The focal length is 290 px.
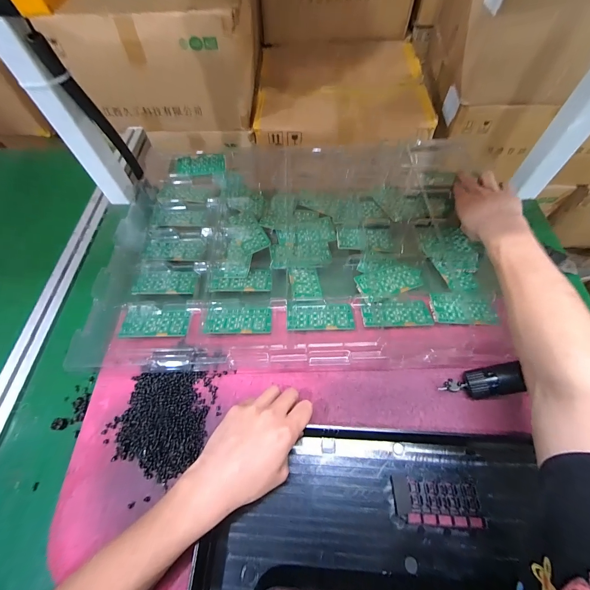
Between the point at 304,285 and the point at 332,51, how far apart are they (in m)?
1.102

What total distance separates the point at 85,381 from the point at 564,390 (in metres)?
0.531

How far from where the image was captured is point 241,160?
0.956m

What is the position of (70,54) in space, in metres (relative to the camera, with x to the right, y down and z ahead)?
(-0.556, -0.595, 0.723)

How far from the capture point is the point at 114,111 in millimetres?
834

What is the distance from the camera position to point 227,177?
0.560 metres

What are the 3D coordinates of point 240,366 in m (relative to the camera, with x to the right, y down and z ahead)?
(-0.074, 0.097, 0.392)

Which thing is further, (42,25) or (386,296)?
(42,25)

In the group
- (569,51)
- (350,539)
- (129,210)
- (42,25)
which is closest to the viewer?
(350,539)

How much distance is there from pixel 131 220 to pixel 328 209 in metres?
0.344

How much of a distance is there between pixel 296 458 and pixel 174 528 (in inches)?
5.28

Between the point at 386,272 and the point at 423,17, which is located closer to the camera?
the point at 386,272

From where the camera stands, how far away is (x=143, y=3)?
0.649m

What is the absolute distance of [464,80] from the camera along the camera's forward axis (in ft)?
2.673

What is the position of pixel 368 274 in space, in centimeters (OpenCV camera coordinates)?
(10.9, -3.1, 43.7)

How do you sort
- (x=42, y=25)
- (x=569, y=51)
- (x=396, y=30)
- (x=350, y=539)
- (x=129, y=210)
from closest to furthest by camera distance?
(x=350, y=539)
(x=129, y=210)
(x=42, y=25)
(x=569, y=51)
(x=396, y=30)

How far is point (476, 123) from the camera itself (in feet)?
2.872

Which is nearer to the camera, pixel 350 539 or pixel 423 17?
pixel 350 539

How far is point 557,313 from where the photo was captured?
0.263 m

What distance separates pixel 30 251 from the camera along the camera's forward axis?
0.625 metres

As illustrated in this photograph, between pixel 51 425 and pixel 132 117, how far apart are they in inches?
33.58

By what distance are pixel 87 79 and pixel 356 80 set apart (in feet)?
2.681

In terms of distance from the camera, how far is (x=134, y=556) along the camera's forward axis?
0.247m
